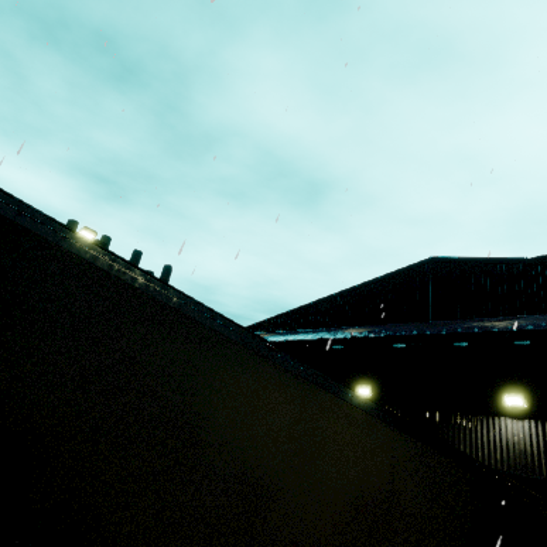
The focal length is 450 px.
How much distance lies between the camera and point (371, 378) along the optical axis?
58.6ft

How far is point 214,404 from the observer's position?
5.53m

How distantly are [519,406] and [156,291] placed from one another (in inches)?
492

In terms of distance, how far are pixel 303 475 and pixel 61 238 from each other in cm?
430

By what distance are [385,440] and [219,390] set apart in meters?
3.28

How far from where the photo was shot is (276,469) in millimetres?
6052

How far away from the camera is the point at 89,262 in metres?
4.64

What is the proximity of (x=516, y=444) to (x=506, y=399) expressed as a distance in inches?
44.7

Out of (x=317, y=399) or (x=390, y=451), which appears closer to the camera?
(x=317, y=399)

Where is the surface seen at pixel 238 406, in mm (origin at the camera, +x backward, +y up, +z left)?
(-5772, -1586, 477)

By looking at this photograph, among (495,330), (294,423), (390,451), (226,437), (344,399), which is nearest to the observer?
(226,437)

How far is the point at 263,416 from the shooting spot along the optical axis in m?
6.03

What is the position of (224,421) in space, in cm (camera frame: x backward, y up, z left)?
(-560, -172, 63)

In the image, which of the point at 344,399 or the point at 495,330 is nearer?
the point at 344,399

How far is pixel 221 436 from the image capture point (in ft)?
18.2

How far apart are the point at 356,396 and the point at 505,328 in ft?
13.1

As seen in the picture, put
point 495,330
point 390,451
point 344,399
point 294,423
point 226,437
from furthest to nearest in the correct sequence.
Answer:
1. point 495,330
2. point 390,451
3. point 344,399
4. point 294,423
5. point 226,437

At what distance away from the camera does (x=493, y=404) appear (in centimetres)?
1465

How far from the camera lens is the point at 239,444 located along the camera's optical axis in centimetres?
571

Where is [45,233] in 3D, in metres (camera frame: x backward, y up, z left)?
(-4.35, 0.39, 2.33)

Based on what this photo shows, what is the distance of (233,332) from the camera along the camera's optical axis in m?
5.86

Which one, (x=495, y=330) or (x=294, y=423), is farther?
(x=495, y=330)

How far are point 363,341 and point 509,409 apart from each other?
6.16m
